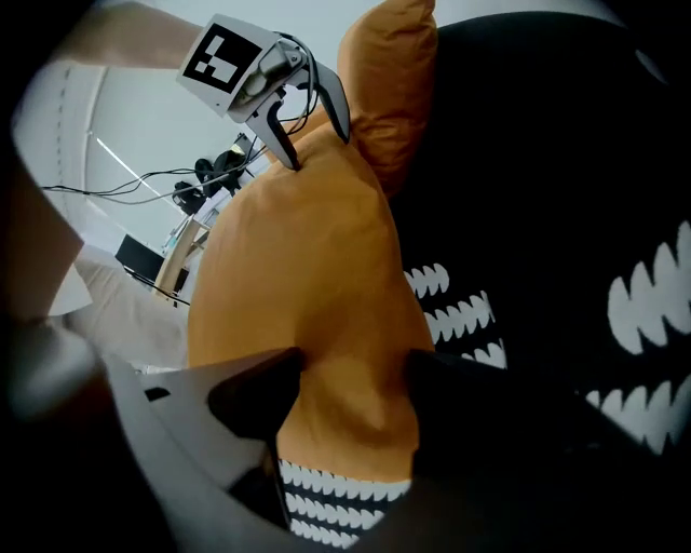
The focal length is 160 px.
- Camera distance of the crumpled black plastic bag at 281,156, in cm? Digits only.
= No crumpled black plastic bag in this image.
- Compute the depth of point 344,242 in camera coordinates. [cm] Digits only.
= 13.3
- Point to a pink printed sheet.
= Not in the image.
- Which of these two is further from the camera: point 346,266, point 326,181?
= point 326,181
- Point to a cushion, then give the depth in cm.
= 302,282, 12.7 centimeters
